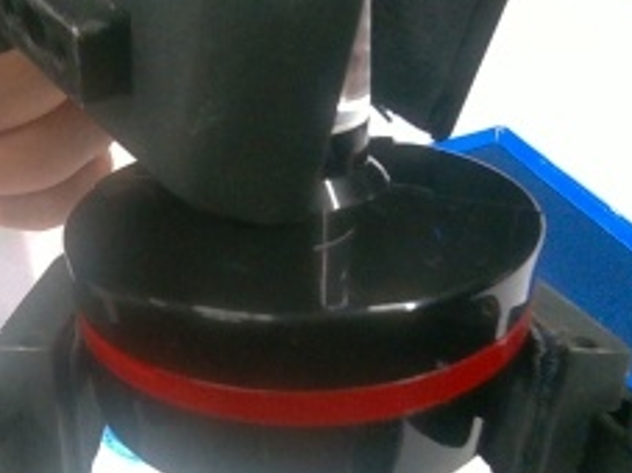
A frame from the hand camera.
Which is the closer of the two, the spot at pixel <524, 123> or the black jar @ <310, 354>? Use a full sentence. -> In the comparison between the spot at pixel <524, 123> and the black jar @ <310, 354>, the closer to the camera is the black jar @ <310, 354>.
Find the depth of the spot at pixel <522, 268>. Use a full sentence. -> The range from the camera to the spot at pixel <522, 268> is 0.074 metres.
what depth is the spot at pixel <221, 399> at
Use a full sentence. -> The camera depth at the spot at pixel <221, 399> is 0.066 metres.
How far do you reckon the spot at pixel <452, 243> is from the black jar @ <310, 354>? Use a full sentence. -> The spot at pixel <452, 243> and the black jar @ <310, 354> are 0.024 metres apart.
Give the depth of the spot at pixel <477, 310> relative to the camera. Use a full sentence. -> The camera is separated from the spot at pixel <477, 310> by 0.070 metres.
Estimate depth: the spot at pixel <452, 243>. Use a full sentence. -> The photo places the spot at pixel <452, 243> at a depth of 0.076 metres.
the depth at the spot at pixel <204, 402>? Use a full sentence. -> The spot at pixel <204, 402> lies at roughly 0.067 metres from the camera.
